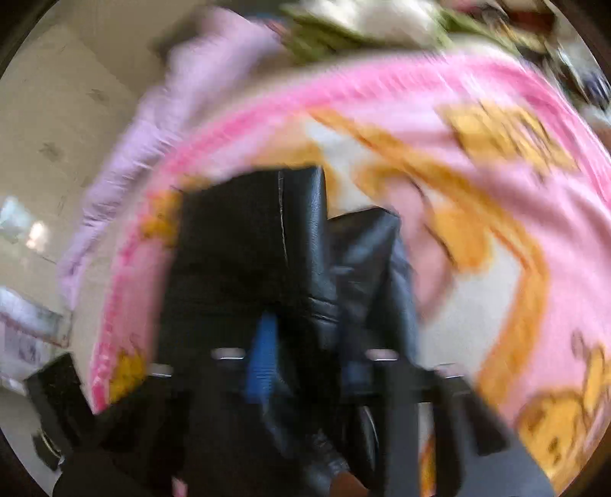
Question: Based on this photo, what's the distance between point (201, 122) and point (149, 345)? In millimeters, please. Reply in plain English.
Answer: Taking depth into account, point (201, 122) and point (149, 345) are 697 millimetres apart.

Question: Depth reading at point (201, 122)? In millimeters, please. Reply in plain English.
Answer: From the lens, point (201, 122) is about 654 millimetres away.

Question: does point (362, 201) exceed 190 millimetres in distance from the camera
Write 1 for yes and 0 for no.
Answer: 1

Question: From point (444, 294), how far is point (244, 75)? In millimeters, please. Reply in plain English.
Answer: The segment joining point (444, 294) and point (244, 75) has a length of 934 millimetres.

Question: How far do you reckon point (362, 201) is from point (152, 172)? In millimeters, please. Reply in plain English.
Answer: The direct distance between point (362, 201) and point (152, 172) works out to 776 millimetres.

